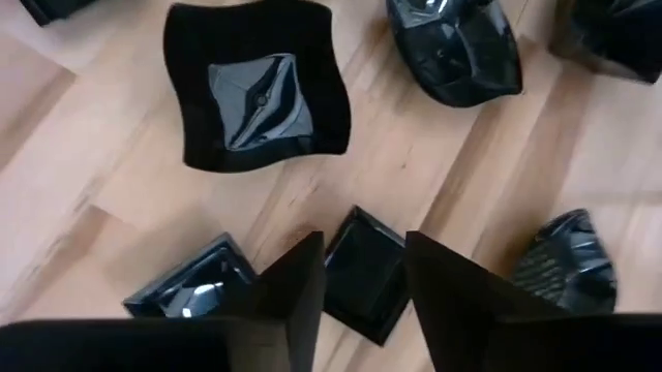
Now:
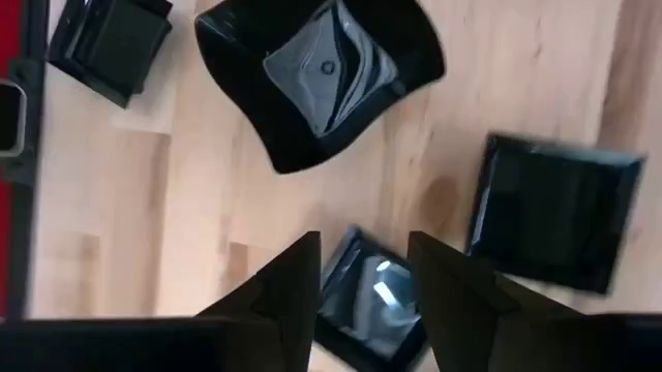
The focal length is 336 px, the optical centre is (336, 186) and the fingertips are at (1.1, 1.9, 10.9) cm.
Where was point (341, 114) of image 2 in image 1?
[256, 141]
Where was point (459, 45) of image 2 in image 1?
[358, 138]
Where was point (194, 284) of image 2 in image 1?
[22, 234]
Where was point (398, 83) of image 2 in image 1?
[308, 140]
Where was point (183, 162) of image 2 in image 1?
[80, 108]
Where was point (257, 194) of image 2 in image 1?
[143, 172]
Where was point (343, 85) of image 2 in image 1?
[269, 120]
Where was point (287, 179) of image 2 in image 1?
[181, 171]
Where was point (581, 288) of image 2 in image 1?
[370, 338]
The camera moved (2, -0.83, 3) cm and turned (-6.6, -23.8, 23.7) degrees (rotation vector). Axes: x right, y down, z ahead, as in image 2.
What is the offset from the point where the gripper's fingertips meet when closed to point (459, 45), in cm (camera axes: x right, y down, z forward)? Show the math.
Same point in image 1: (358, 138)
Lens distortion: small, but the shift is too small to rely on once the turn is undone
Depth by eye ≈ 16.4 cm
Right of the camera = (x - centre x) × depth / focal length = (459 - 336) × 16.4 / 336 = 6.0 cm
Down from the camera = (y - centre y) × depth / focal length = (45 - 186) × 16.4 / 336 = -6.9 cm
From the fingertips = (right, down, depth) - fingertips = (6.0, -6.9, 16.4) - (1.1, 1.9, 10.9) = (4.9, -8.8, 5.5) cm
Between the fingers? no
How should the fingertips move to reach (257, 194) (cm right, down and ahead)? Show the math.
Same point in image 1: (143, 172)
Lens distortion: small
Without the rotation = (143, 172) rotated by (6.6, 23.8, -23.7) degrees = (299, 180)
Disparity in x = 299 - 257 = 42 px
Pixels from centre = 299 - 336 = -37 px
Depth = (focal length × move right - pixels from centre × move ahead) / disparity = (336 × 2 - (-37) × 3) / 42 = (672 - (-111)) / 42 = 783 / 42 = 18.6 cm
Right of the camera = (x - centre x) × depth / focal length = (257 - 336) × 18.6 / 336 = -4.4 cm
Down from the camera = (y - centre y) × depth / focal length = (194 - 186) × 18.6 / 336 = 0.4 cm
From the fingertips = (right, down, depth) - fingertips = (-4.4, 0.4, 18.6) - (1.1, 1.9, 10.9) = (-5.5, -1.5, 7.7) cm
Between the fingers? no
